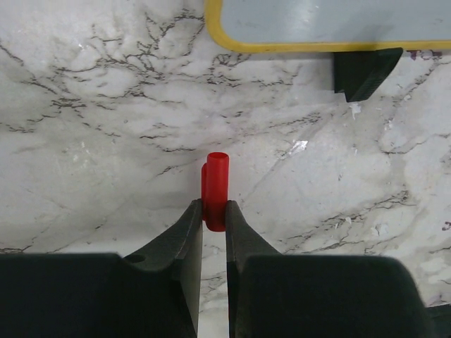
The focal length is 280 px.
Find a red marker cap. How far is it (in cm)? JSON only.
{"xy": [216, 184], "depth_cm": 13.6}
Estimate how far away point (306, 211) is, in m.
0.182
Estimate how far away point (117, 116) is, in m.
0.140
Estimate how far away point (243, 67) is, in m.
0.144
